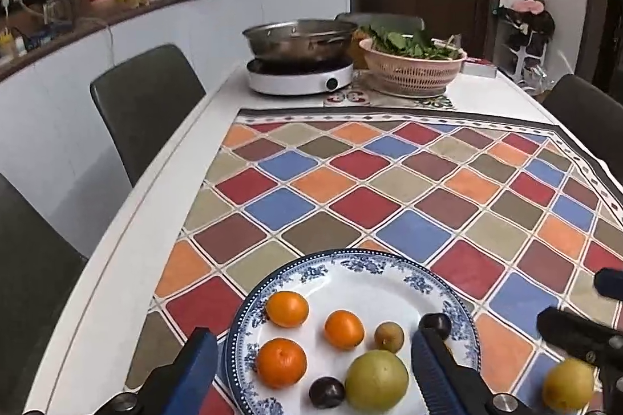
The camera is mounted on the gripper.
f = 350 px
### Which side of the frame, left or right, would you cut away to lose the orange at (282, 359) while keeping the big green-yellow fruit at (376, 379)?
left

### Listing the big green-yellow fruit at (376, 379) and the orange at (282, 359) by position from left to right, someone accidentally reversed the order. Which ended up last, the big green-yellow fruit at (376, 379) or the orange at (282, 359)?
the orange

